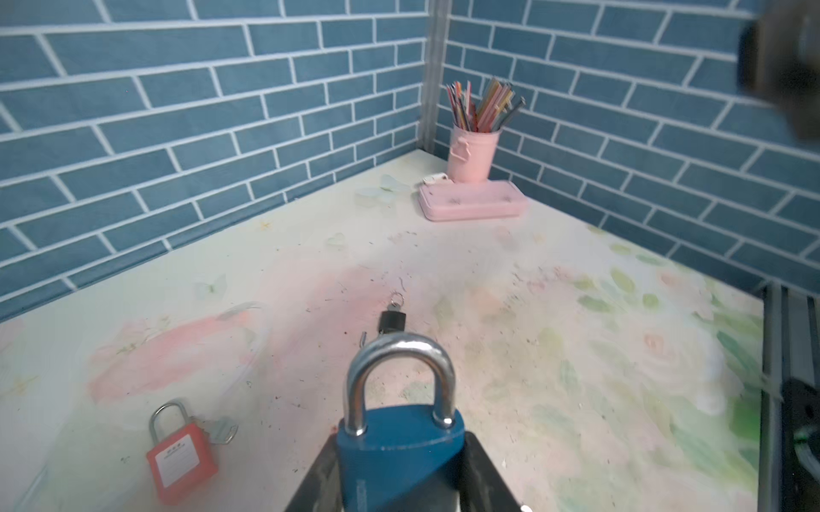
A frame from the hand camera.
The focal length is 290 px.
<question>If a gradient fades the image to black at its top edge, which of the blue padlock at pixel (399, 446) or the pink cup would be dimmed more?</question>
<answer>the pink cup</answer>
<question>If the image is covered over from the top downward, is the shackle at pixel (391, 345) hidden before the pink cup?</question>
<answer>no</answer>
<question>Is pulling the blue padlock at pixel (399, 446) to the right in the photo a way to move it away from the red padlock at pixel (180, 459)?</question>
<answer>yes</answer>
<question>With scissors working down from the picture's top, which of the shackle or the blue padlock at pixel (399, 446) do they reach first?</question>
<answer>the shackle</answer>
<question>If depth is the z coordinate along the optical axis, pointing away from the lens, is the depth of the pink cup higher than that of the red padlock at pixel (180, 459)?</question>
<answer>yes</answer>
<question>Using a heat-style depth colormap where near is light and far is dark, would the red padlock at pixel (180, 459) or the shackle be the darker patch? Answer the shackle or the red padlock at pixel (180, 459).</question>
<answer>the red padlock</answer>
